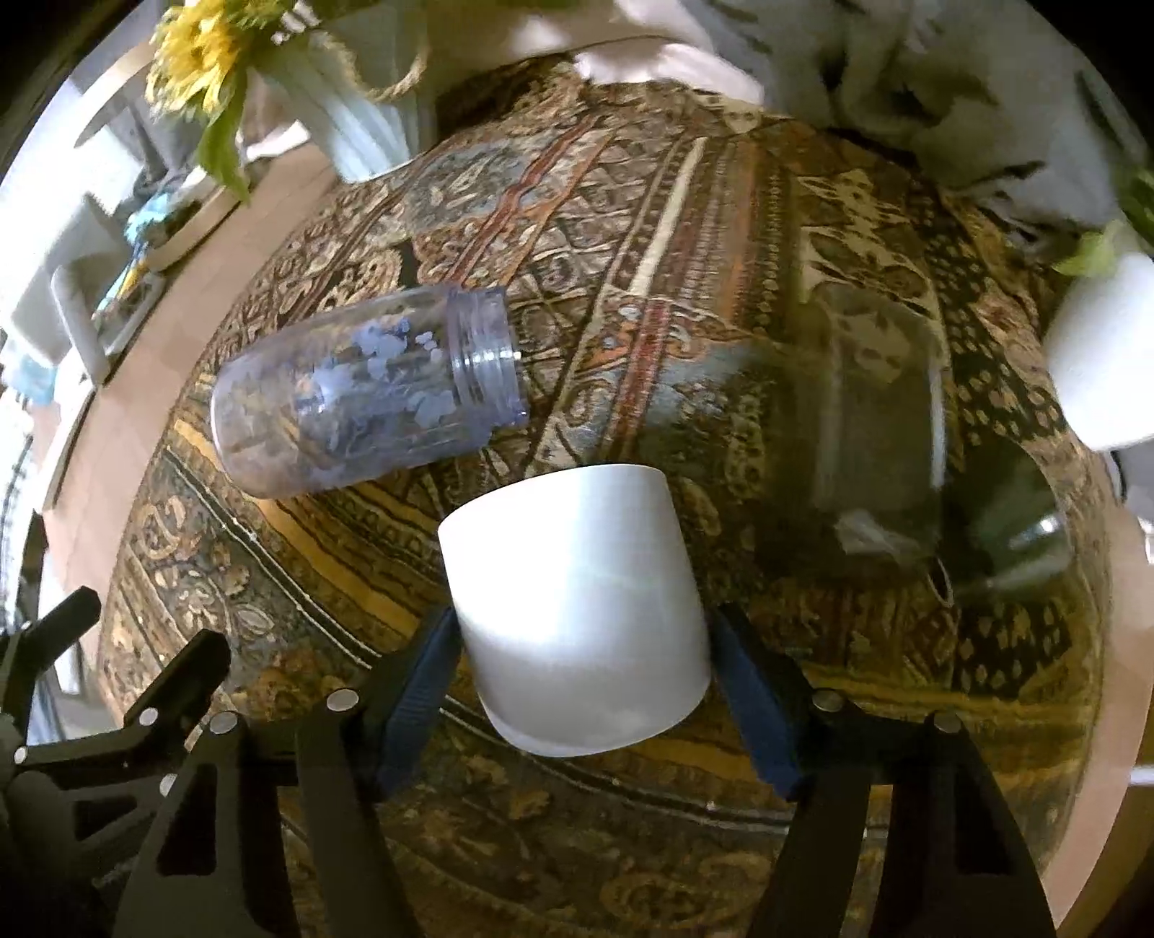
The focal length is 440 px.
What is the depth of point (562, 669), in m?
0.091
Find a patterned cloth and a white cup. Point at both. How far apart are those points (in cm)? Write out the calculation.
Patterned cloth: pixel (649, 252), depth ≈ 21.6 cm
White cup: pixel (577, 614), depth ≈ 9.2 cm
Gap in the image plane ≈ 16.2 cm
Depth gap = 21.6 − 9.2 = 12.4 cm
Distance = √(gap in the image plane² + depth gap²) = √(16.2² + 12.4²) = 20.4 cm
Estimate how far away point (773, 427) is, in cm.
17.7
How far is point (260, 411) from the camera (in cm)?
12.7
